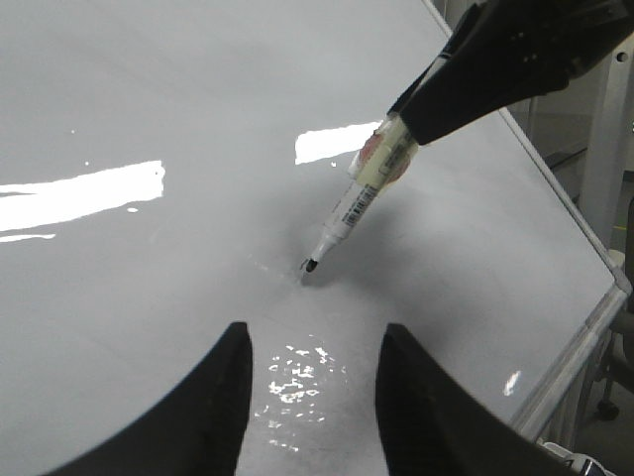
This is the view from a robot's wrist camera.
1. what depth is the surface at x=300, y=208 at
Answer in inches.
about 12.8 inches
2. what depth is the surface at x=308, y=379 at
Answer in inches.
about 10.6 inches
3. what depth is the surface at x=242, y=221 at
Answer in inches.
about 11.6 inches
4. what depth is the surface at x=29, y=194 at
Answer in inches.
about 9.3 inches
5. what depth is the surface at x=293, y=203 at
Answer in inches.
about 12.8 inches
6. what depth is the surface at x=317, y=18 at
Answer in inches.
about 17.8 inches
